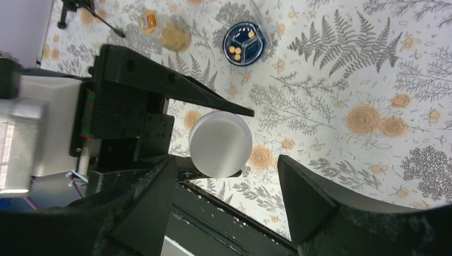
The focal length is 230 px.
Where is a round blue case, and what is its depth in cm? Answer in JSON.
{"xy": [244, 31], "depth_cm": 38.9}
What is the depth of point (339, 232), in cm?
6.5
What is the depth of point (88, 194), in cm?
14.4
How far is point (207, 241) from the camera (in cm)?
45.3
